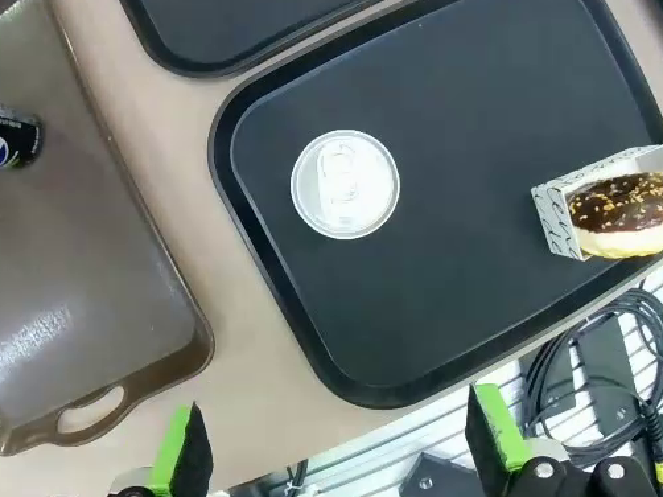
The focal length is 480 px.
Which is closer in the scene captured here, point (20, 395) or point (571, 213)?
point (571, 213)

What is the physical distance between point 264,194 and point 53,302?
0.202 metres

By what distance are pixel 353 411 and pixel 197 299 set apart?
14.9 centimetres

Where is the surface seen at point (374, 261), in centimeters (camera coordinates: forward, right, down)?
(34.5, 3.1, 0.9)

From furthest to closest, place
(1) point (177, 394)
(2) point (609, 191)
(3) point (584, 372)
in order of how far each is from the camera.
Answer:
1. (3) point (584, 372)
2. (1) point (177, 394)
3. (2) point (609, 191)

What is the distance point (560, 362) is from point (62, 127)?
1.806 feet

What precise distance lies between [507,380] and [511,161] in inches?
10.74

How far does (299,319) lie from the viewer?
345mm

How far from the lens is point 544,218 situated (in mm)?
331

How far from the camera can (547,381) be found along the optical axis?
0.493m

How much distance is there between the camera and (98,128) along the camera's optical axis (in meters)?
0.335

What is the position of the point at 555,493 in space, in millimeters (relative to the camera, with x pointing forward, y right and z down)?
(82, 47, 50)

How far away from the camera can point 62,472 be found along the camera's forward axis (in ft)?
1.231

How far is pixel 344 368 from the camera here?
0.355m

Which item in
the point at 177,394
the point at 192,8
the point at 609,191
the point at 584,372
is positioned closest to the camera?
the point at 609,191

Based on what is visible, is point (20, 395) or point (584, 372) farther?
point (584, 372)

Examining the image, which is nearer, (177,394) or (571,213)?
(571,213)

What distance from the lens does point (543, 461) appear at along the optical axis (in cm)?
9.2

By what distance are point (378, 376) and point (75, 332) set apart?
25.0 cm

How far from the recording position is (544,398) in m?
0.496

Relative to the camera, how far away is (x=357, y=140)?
22.5 cm

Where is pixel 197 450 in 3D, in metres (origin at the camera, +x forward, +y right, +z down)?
(0.117, -0.035, 0.054)

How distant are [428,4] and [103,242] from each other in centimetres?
30.8
